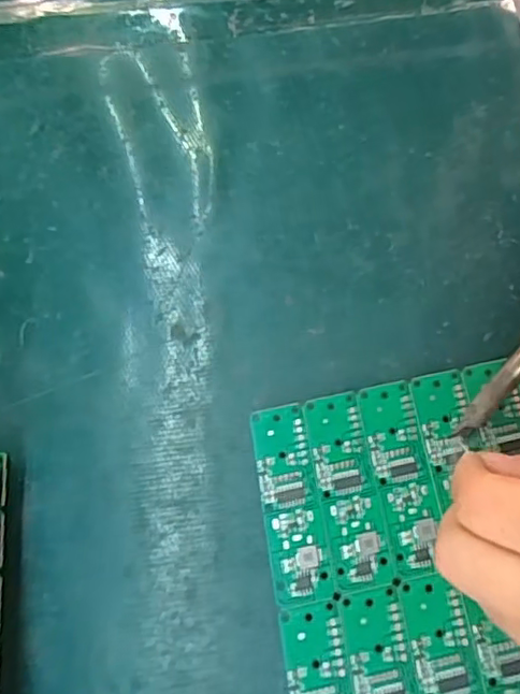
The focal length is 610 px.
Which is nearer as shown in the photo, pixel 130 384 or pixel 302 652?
pixel 302 652

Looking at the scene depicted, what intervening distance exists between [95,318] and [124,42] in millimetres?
147

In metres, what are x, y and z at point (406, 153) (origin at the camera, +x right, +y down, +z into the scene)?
(0.070, -0.094, 0.280)

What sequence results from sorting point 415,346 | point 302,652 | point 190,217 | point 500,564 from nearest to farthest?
point 500,564
point 302,652
point 415,346
point 190,217

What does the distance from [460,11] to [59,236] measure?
234mm

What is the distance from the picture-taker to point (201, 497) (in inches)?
10.17

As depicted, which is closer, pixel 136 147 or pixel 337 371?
pixel 337 371

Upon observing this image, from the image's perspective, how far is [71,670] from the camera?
0.248 meters

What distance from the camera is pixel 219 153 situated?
0.962 feet

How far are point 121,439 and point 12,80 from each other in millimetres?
189

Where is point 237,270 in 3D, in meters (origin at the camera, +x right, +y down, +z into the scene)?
(-0.009, -0.036, 0.278)

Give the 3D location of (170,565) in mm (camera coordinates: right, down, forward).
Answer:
(-32, 80, 254)

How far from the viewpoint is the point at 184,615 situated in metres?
0.249

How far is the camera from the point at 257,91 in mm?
297

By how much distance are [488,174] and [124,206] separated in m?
0.173

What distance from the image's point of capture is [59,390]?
27.4 cm

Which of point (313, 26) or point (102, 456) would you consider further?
point (313, 26)

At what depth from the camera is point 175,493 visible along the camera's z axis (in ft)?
0.852

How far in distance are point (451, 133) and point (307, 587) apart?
0.680 ft

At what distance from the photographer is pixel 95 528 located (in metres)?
0.260

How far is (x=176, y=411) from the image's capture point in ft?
0.876

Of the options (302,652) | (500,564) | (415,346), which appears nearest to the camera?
(500,564)

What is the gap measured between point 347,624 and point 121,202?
0.199 metres
